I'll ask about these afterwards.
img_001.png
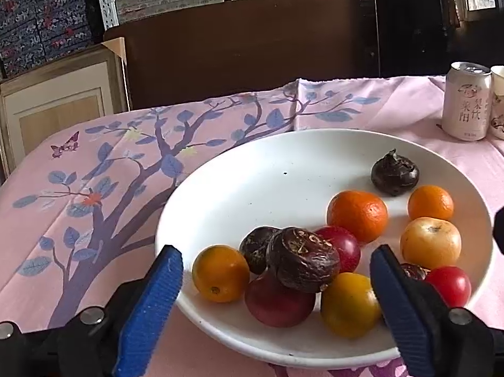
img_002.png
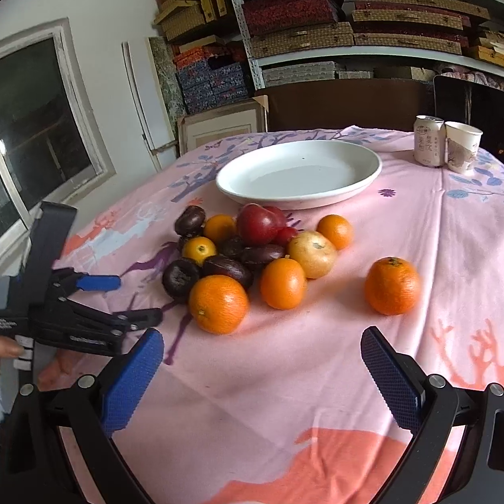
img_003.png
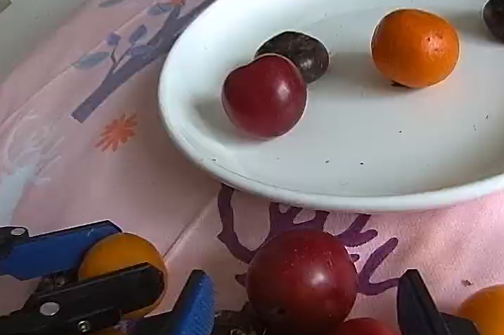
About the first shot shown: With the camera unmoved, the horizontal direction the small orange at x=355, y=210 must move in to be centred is left.
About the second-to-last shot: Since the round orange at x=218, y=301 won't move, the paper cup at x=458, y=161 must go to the left in the image to meet it.
